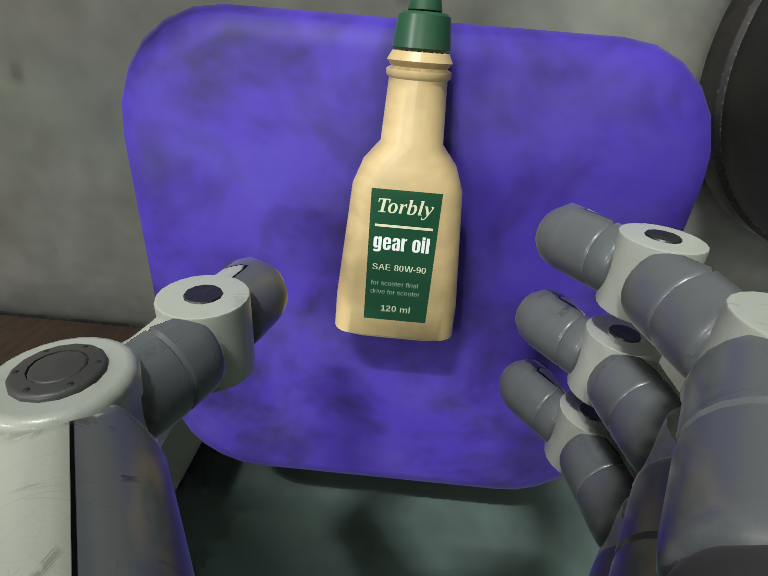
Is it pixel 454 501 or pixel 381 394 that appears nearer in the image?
pixel 381 394

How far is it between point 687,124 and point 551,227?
10.0 cm

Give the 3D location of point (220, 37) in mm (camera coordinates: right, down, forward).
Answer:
(-65, -99, 179)

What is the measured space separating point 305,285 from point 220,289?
0.10 meters

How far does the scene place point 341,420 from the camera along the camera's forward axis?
0.27m

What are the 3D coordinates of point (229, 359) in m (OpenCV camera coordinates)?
(-0.044, 0.020, 0.129)

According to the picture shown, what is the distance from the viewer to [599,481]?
126mm

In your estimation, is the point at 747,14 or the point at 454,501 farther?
the point at 454,501

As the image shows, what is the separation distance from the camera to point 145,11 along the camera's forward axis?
0.29m

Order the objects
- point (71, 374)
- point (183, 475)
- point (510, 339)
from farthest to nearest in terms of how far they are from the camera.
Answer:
point (183, 475) → point (510, 339) → point (71, 374)

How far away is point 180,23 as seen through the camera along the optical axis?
0.18 meters

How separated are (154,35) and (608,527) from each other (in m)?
0.23

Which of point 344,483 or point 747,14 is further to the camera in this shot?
point 344,483

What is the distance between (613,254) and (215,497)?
0.38m

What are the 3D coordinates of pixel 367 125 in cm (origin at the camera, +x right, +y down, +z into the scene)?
(-0.7, -6.9, 19.2)

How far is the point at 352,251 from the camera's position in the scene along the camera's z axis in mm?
191

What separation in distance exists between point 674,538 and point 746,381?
29mm

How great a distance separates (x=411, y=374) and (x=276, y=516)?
204 millimetres

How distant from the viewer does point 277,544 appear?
34.7 centimetres

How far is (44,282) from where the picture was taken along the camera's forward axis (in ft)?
1.30

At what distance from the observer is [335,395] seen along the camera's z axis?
0.868ft

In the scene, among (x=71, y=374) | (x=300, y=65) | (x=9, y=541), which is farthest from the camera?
(x=300, y=65)

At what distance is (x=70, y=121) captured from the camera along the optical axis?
329 millimetres
